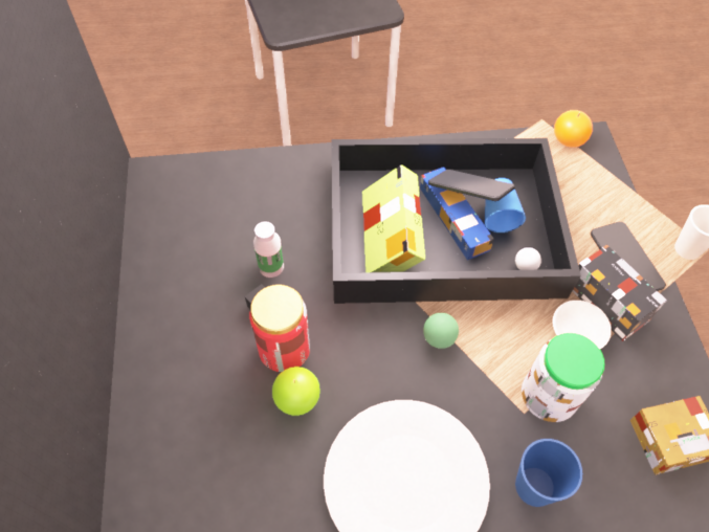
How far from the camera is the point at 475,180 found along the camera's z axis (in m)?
1.16

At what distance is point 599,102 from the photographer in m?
2.50

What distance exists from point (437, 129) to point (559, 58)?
2.120 feet

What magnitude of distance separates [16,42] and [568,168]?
0.95 m

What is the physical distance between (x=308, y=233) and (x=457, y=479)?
0.49 meters

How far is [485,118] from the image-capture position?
2.44 m

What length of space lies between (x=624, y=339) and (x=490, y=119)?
1507 mm

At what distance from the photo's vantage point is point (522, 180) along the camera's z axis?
1.26 m

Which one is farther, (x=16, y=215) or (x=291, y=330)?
(x=291, y=330)

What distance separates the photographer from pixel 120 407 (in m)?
1.02

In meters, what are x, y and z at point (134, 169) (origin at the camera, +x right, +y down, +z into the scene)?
(-0.415, -0.183, 1.272)

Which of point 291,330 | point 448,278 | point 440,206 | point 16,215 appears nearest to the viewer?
point 16,215

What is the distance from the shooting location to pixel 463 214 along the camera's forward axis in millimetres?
1172

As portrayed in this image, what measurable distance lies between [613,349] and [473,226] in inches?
12.11

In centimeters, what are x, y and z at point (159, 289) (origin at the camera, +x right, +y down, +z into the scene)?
(-32.8, 4.0, 113.3)

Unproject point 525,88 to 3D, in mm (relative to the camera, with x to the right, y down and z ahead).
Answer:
(651, -678, 2530)

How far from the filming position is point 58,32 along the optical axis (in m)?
0.96

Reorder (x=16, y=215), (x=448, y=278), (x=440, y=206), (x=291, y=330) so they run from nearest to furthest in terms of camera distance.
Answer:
(x=16, y=215), (x=291, y=330), (x=448, y=278), (x=440, y=206)

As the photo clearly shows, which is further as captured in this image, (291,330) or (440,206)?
(440,206)

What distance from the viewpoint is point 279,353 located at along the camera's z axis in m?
0.99

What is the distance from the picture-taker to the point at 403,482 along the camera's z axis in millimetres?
961

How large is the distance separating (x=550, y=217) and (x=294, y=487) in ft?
2.08
